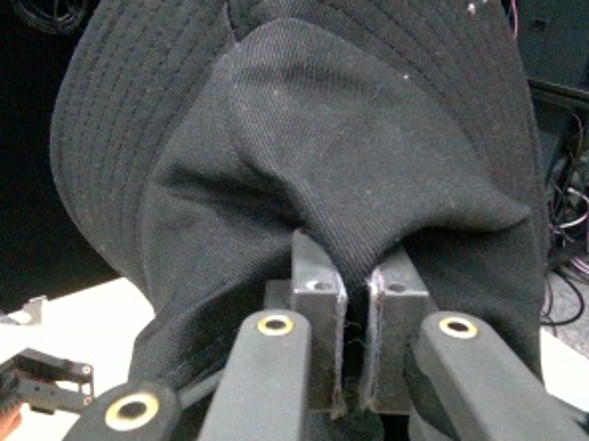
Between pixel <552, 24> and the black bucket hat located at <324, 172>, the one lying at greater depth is pixel <552, 24>.
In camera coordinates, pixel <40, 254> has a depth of 44 inches.
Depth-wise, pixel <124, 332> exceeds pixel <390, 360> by 17 inches.
